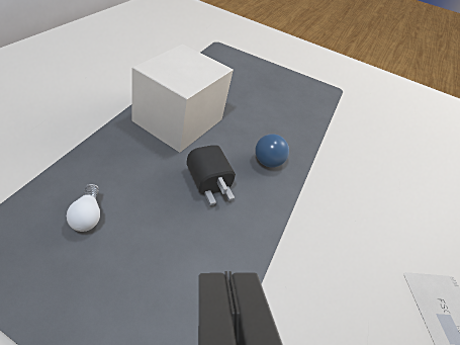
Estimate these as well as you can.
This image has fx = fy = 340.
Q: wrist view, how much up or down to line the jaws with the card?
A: Down by 0.130 metres
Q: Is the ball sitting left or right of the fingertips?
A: Right
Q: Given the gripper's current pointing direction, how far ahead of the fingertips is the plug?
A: About 0.243 metres
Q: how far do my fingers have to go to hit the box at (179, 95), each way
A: Left by 0.031 metres, up by 0.078 metres and forward by 0.261 metres
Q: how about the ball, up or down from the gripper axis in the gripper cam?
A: Up
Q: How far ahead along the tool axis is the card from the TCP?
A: About 0.183 metres
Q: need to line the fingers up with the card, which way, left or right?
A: Right
